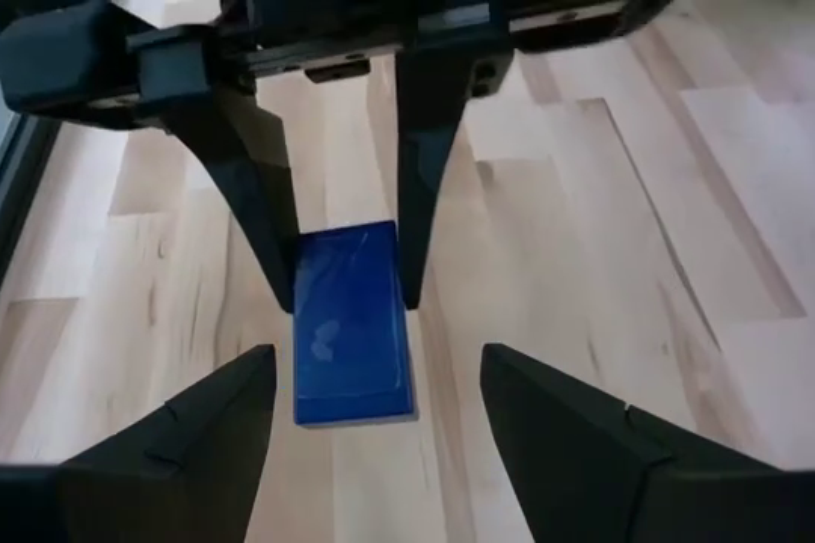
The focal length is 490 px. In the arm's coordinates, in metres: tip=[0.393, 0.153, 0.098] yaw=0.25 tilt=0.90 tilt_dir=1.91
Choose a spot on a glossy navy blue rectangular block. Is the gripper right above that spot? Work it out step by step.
Glossy navy blue rectangular block: at (352, 367)
Spot straight below the gripper: (387, 400)
Gap right in the image ≈ -0.010 m
Gap up in the image ≈ 0.010 m
Image right, in the arm's axes = (cos(yaw), sin(yaw)) = (cos(0.25), sin(0.25)) = (0.969, 0.247)
Image up, in the arm's axes = (-sin(yaw), cos(yaw)) = (-0.247, 0.969)
Move = gap right × image right + gap up × image up = -0.010 × (0.969, 0.247) + 0.010 × (-0.247, 0.969) = (-0.012, 0.007) m
Target = tip + move = (0.393, 0.153) + (-0.012, 0.007) = (0.381, 0.160) m
Length of the move = √((-0.012)² + 0.007²) = 0.014 m
Lined up (within 0.02 m)? 0.014 < 0.02, so yes
